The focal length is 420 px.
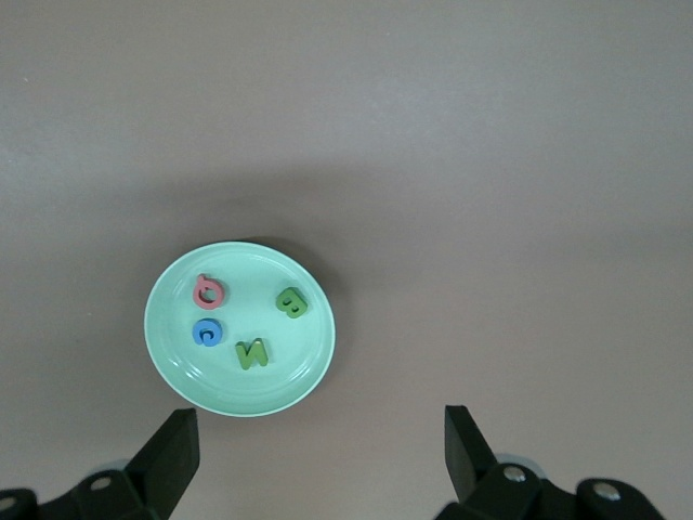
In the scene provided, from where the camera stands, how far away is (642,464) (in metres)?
0.514

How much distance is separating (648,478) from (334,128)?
570 mm

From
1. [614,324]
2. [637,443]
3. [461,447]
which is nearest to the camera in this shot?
[461,447]

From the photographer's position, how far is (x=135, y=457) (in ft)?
0.378

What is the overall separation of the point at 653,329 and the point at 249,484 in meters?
0.510

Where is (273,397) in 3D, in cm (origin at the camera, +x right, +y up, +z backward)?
(-8.5, -15.2, -47.0)

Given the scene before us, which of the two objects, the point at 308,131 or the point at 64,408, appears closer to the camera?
the point at 308,131

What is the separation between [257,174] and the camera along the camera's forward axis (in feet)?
1.380

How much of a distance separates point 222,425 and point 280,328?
0.146 meters

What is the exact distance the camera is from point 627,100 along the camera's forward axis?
0.405m

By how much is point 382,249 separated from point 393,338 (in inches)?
4.03

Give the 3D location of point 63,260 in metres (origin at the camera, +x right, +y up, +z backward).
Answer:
(-0.304, 0.001, -0.441)

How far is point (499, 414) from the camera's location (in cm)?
49.4

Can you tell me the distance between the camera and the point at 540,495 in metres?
0.098

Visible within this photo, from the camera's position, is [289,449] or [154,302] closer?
[154,302]

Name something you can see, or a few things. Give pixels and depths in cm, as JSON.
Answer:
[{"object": "green plate", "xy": [184, 368], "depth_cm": 46.1}]

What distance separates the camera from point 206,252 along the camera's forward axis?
421mm

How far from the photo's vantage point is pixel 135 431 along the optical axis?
495 mm
